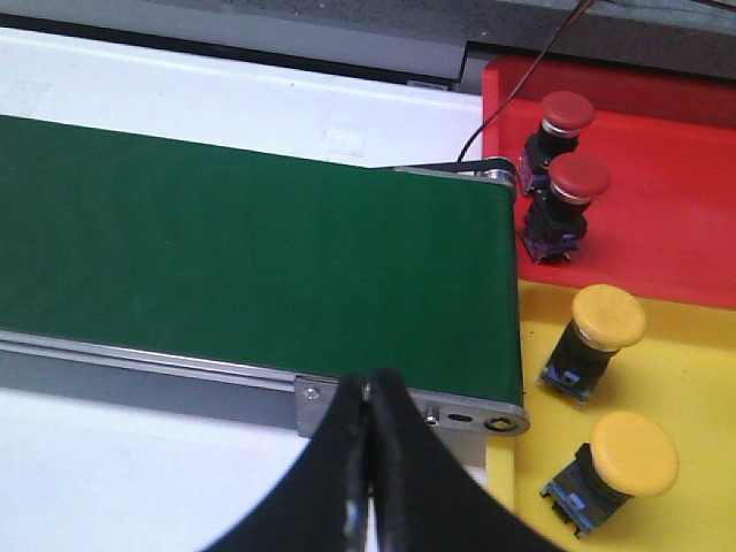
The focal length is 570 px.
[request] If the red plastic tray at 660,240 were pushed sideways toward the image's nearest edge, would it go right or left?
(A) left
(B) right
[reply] B
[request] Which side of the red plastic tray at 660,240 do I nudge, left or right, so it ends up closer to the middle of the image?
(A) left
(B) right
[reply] B
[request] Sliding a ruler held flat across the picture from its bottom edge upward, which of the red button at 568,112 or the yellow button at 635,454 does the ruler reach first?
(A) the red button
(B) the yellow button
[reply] B
